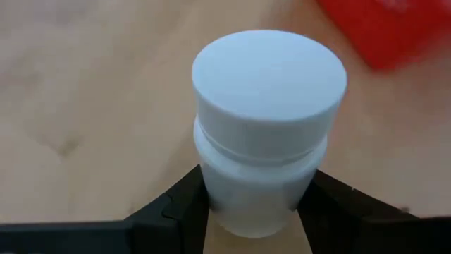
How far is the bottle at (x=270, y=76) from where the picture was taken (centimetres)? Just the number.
5.0
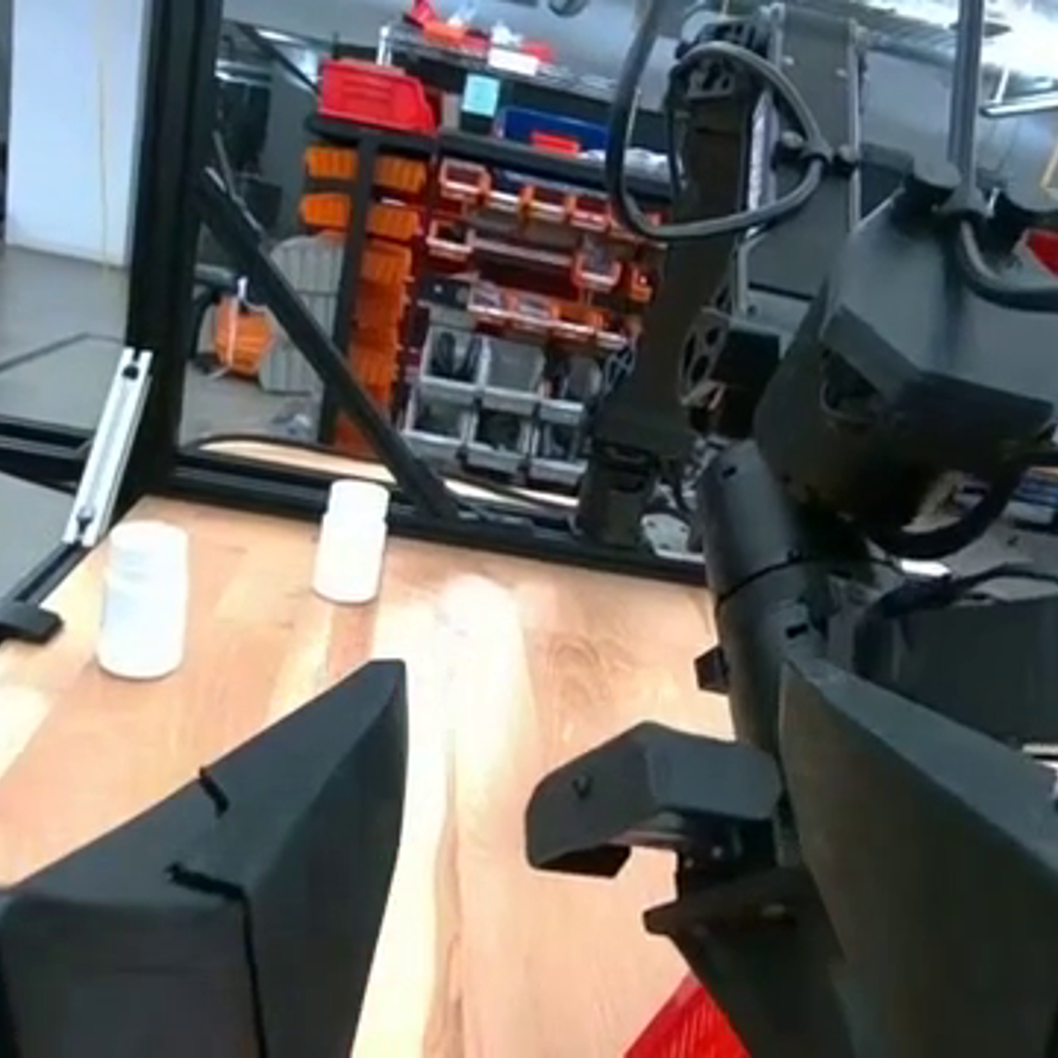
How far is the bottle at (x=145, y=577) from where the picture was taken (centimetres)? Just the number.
45.6
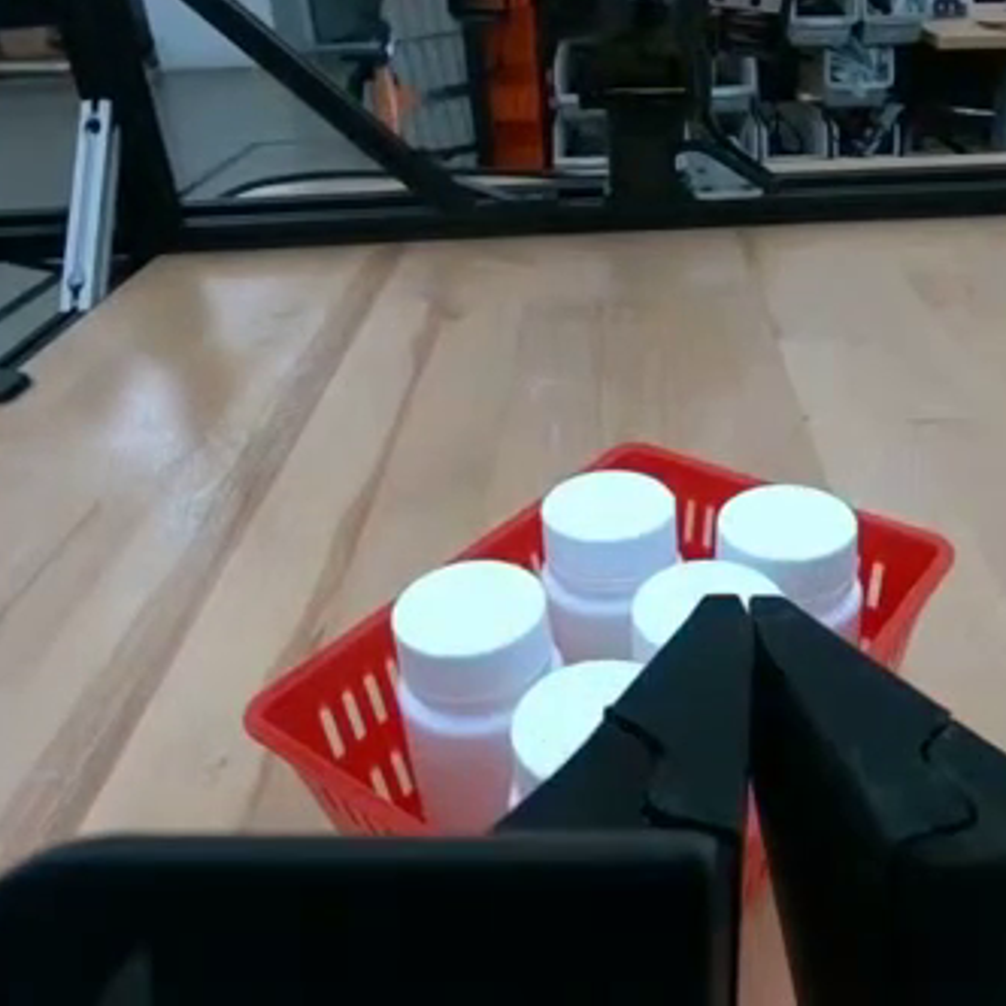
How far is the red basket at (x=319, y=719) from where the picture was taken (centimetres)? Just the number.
23.5
